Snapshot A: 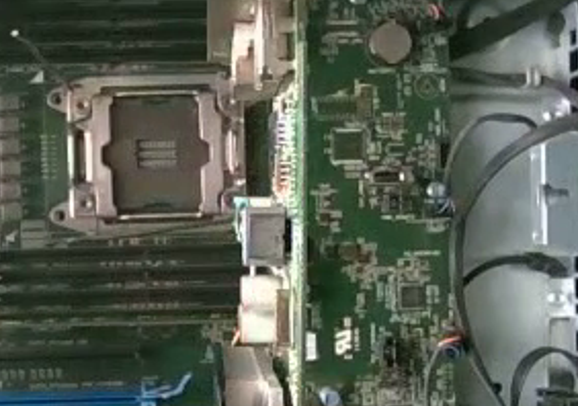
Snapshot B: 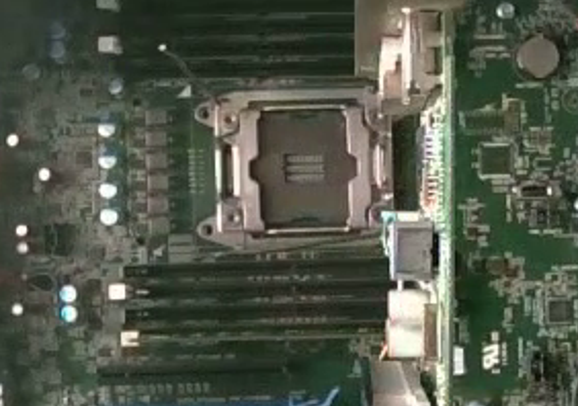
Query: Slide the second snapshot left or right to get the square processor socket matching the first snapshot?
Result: left
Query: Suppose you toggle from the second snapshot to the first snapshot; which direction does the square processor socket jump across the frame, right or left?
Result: left
